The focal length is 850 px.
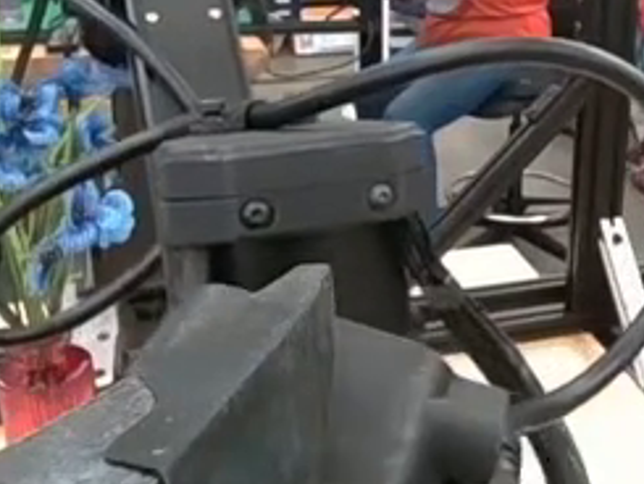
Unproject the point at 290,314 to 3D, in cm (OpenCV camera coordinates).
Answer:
(-0.3, 0.7, 9.1)

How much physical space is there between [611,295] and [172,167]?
59.4cm

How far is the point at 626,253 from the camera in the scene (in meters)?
0.685

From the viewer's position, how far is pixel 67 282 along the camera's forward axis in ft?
1.431

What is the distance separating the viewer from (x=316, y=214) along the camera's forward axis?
0.639 feet

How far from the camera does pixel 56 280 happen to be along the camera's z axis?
432 mm

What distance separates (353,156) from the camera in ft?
0.636

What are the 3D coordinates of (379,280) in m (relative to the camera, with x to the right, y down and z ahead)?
(0.014, 0.009, 0.200)

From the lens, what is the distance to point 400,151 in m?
0.196

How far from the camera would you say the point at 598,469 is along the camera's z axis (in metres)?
0.577

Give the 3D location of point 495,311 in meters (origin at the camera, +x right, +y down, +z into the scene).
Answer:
(0.156, 0.061, 0.752)

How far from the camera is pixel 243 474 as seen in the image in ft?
0.250

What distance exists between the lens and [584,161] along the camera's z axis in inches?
26.61
